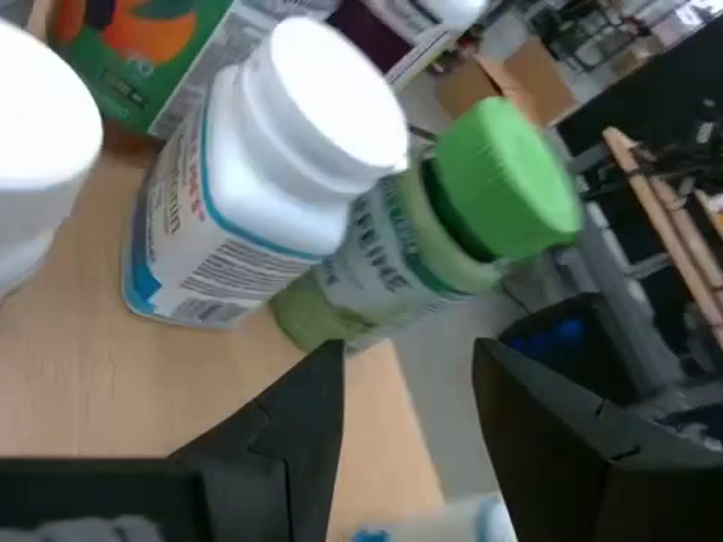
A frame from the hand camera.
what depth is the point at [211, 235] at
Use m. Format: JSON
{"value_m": 0.1}

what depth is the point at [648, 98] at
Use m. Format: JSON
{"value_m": 3.4}

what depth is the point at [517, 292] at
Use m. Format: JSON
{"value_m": 2.7}

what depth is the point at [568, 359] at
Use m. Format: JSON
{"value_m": 2.1}

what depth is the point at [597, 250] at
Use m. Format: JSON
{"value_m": 2.4}

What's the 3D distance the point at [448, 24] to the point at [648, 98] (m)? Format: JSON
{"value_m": 4.0}

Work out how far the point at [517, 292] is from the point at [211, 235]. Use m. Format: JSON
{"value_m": 2.8}

